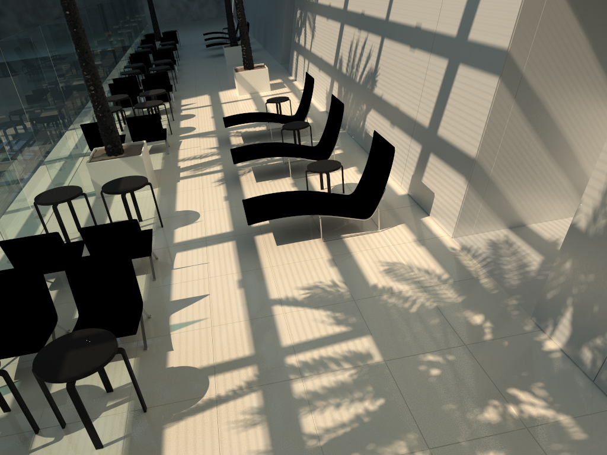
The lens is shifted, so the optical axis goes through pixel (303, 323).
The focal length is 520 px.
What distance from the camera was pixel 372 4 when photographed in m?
9.86

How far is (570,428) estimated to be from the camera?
13.5ft

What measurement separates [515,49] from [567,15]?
2.04ft

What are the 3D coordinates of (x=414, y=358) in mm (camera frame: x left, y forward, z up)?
(-1073, 4988, -339)

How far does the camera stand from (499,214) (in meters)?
6.84

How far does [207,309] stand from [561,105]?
191 inches

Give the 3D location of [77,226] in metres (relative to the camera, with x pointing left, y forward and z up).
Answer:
(3.62, 8.30, 1.57)

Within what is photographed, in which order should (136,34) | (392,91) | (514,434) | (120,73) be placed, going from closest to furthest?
(514,434)
(392,91)
(120,73)
(136,34)

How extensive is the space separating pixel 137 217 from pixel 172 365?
424 centimetres

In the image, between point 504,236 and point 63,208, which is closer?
point 504,236

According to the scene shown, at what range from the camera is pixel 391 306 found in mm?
5750

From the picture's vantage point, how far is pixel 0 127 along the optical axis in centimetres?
764

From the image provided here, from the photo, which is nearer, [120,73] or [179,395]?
[179,395]

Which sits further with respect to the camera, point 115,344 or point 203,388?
point 203,388

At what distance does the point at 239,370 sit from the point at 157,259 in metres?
2.93

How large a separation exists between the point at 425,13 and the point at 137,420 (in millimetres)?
7067

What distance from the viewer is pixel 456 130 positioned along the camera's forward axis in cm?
679

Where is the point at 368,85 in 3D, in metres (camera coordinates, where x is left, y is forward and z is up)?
(-1.27, 10.10, 4.66)

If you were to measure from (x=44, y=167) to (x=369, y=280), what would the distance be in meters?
6.57

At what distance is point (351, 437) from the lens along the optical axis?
4259 millimetres

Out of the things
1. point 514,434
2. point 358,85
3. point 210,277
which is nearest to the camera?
point 514,434

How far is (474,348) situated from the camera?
5.03 m

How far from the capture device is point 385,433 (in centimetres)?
425
